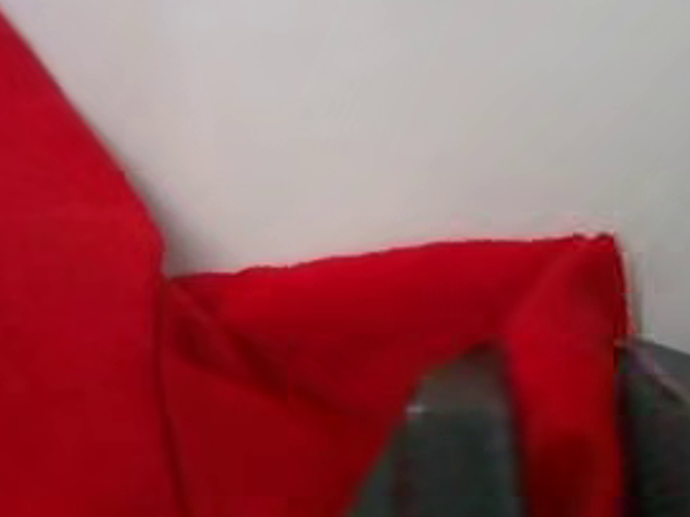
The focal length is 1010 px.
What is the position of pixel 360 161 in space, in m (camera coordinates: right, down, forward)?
(0.002, -0.010, 0.105)

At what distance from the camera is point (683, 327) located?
0.095m

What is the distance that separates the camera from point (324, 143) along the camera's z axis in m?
0.106

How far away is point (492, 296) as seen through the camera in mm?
94

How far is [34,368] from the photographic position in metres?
0.101

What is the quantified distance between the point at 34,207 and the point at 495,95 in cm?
4.9

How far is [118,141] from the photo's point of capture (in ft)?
0.365

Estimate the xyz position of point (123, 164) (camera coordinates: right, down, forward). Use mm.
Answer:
(-23, -10, 108)

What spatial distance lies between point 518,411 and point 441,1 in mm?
46

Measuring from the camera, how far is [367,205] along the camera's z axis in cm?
10.5

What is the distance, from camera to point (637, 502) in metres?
0.075

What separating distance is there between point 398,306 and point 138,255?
0.028 meters

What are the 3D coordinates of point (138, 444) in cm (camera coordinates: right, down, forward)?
(-2.0, 1.8, 9.8)

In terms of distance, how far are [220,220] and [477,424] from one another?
0.046 metres

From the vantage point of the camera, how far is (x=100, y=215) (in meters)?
0.106

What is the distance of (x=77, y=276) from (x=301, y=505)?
0.033m

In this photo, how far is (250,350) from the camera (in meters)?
0.098
